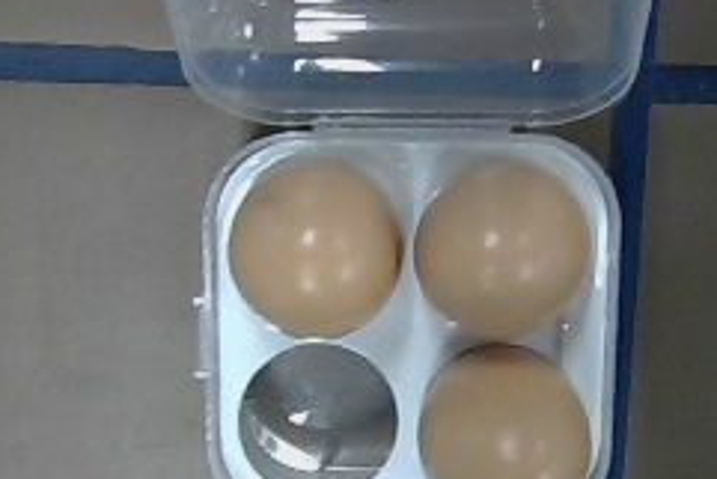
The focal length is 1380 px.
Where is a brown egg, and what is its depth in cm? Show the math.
Location: (504, 423)
Opposite edges: (420, 440), (590, 440)
Size in the image = 590 − 420 = 170 px
Physical size ≈ 4.0 cm
Depth = focal length × physical size ÷ size in the image = 1380 × 4.0 ÷ 170 = 32.5 cm
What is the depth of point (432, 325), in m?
0.34
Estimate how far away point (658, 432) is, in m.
0.38
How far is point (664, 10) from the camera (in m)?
0.35
